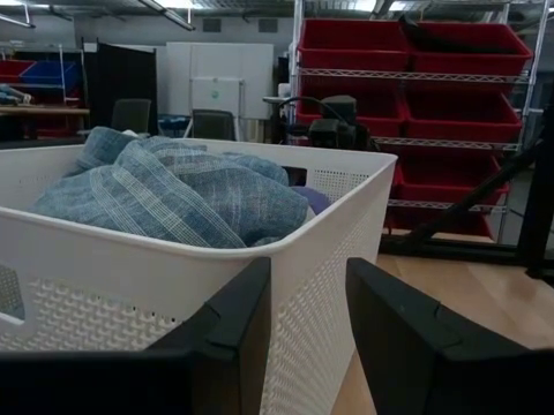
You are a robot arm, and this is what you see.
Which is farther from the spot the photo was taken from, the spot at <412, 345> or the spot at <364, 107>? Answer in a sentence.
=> Between the spot at <364, 107> and the spot at <412, 345>, the one that lies farther from the camera is the spot at <364, 107>.
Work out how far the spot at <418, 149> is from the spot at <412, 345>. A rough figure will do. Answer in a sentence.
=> The straight-line distance between the spot at <418, 149> and the spot at <412, 345> is 2.2 m.
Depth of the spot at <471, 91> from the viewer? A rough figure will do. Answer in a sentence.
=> The spot at <471, 91> has a depth from the camera of 2.0 m.
